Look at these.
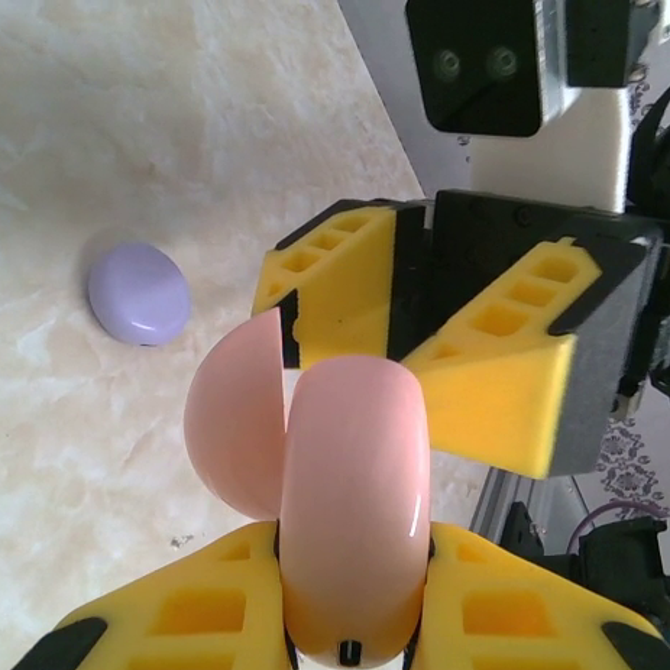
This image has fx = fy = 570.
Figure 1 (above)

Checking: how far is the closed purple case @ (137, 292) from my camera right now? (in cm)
25.5
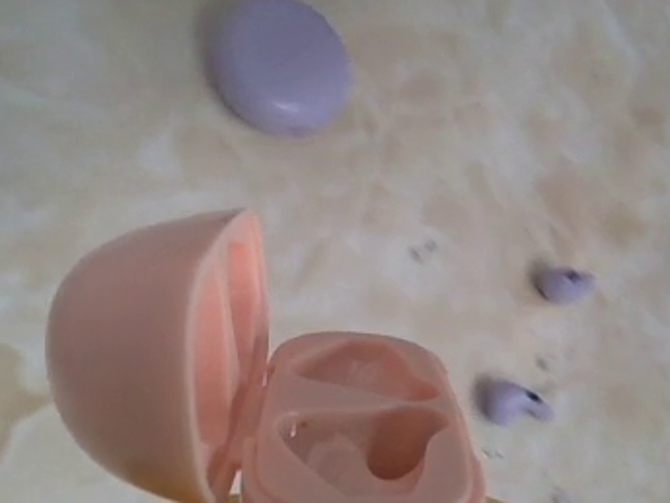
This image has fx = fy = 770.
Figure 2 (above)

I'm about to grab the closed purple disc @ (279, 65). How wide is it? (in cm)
5.0
